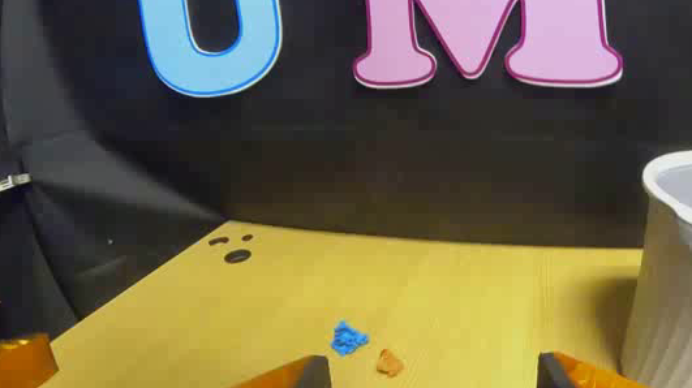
### Point (464, 44) farther than point (683, 221) by?
26.8 cm

### For the log: distance between point (518, 37) and point (327, 90)?
27.7 cm

### Assess if point (327, 90) is at a larger distance from the camera than point (683, 85).
yep

### For my depth test, please say which of point (243, 154) and point (623, 189) is the farther object.
point (243, 154)

### How far is point (518, 37) from where the picture was taken?
43.4 cm

